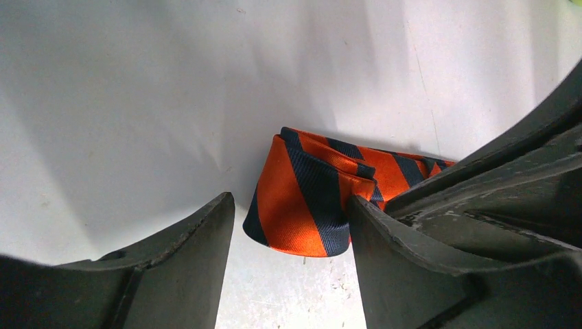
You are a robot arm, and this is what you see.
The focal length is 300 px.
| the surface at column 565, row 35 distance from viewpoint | 371 mm |
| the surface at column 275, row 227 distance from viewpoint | 134 mm |
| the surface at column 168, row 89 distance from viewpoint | 138 mm |
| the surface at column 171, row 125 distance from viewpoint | 139 mm |
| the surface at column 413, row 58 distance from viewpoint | 225 mm |
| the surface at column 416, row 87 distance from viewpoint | 229 mm |
